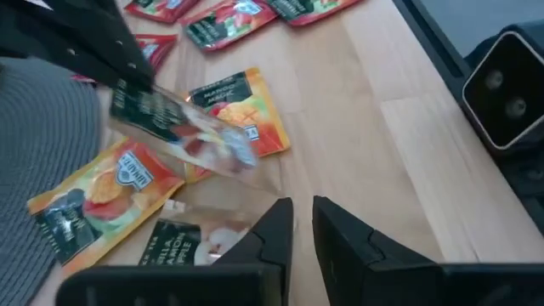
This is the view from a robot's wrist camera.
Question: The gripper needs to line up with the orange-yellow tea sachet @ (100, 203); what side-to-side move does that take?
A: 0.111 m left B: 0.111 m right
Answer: A

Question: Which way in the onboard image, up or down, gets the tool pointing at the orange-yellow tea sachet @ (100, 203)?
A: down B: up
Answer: A

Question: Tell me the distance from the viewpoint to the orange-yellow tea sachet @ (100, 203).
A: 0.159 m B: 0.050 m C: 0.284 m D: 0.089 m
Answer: A

